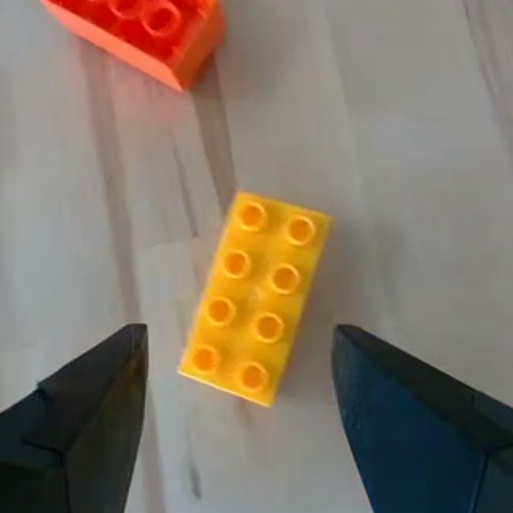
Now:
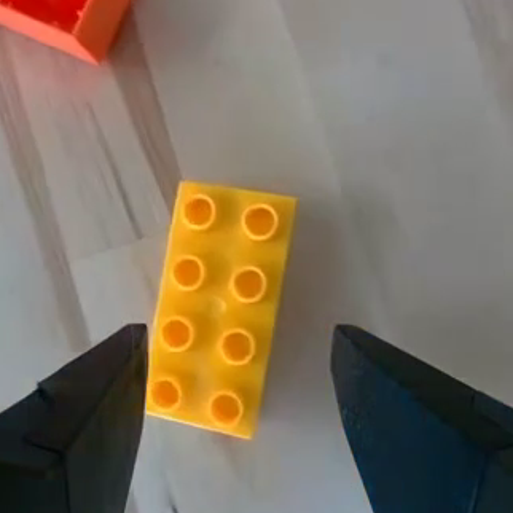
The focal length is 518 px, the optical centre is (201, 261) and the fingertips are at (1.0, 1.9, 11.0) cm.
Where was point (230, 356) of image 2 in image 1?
[262, 335]
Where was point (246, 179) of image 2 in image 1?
[291, 196]
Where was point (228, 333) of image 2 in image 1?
[262, 316]
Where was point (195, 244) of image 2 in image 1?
[244, 242]
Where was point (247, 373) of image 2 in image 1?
[274, 350]
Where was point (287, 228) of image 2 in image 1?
[321, 239]
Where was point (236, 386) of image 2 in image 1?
[264, 359]
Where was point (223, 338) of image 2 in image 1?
[258, 319]
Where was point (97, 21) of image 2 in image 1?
[188, 59]
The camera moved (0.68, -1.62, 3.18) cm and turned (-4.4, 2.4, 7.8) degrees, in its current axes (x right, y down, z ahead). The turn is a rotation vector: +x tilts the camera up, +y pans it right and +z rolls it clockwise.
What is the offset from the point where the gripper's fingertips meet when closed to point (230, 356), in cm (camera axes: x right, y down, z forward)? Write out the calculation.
Match in image 1: (262, 335)
Lens distortion: small
Without the rotation = (262, 335) rotated by (4.4, -2.4, -7.8) degrees = (246, 287)
Parallax in y = 287 - 356 = -69 px
Pixels from centre = 287 - 261 = 26 px
Depth = (focal length · move down - pixels from centre · move ahead) / parallax = (518 · (-1.62) - 26 · 3.18) / (-69) = (-839.16 - 82.68) / (-69) = -921.84 / (-69) = 13.4 cm
Right of the camera = (x - centre x) · depth / focal length = (230 - 201) · 13.4 / 518 = 0.8 cm
Down from the camera = (y - centre y) · depth / focal length = (356 - 261) · 13.4 / 518 = 2.5 cm
From the fingertips = (right, down, depth) - fingertips = (0.8, 2.5, 13.4) - (1.0, 1.9, 11.0) = (-0.2, 0.6, 2.4) cm
Between the fingers? no
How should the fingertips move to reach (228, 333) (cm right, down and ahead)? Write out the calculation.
Match in image 1: (262, 316)
Lens distortion: small
Without the rotation = (262, 316) rotated by (4.4, -2.4, -7.8) degrees = (244, 269)
Parallax in y = 269 - 333 = -64 px
Pixels from centre = 269 - 261 = 8 px
Depth = (focal length · move down - pixels from centre · move ahead) / parallax = (518 · (-1.62) - 8 · 3.18) / (-64) = (-839.16 - 25.44) / (-64) = -864.6 / (-64) = 13.5 cm
Right of the camera = (x - centre x) · depth / focal length = (228 - 201) · 13.5 / 518 = 0.7 cm
Down from the camera = (y - centre y) · depth / focal length = (333 - 261) · 13.5 / 518 = 1.9 cm
From the fingertips = (right, down, depth) - fingertips = (0.7, 1.9, 13.5) - (1.0, 1.9, 11.0) = (-0.3, 0.0, 2.5) cm
Between the fingers? no
